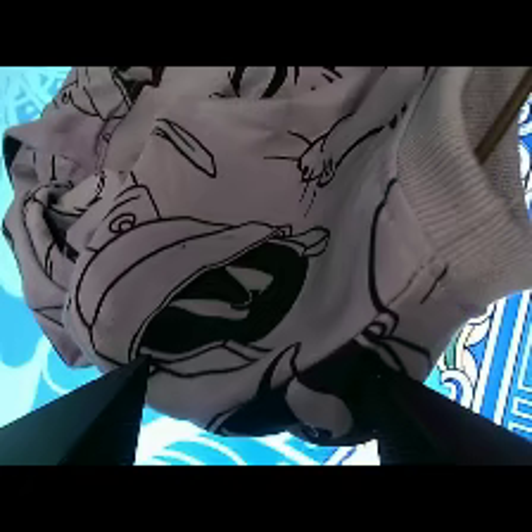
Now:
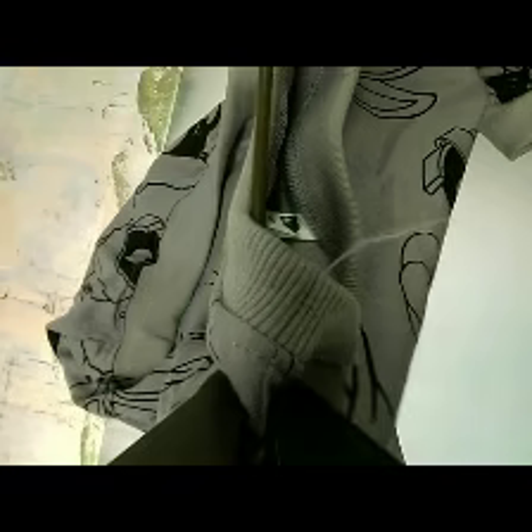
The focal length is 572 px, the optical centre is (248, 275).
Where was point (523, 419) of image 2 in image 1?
out of view
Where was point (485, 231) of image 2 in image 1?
out of view
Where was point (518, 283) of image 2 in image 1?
out of view
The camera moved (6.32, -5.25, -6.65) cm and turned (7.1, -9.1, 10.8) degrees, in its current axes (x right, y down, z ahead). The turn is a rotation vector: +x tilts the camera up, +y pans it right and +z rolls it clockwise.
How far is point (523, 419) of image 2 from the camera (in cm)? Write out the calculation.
Match in image 1: out of view, so can't triangulate
Estimated depth ≈ 38.6 cm
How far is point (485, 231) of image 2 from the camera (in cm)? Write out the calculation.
Match in image 1: out of view, so can't triangulate
Estimated depth ≈ 42.5 cm
